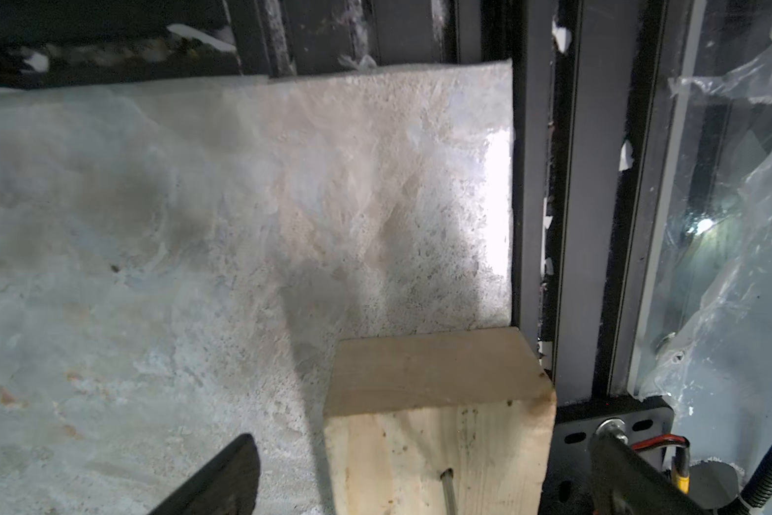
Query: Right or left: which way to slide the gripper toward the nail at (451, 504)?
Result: right
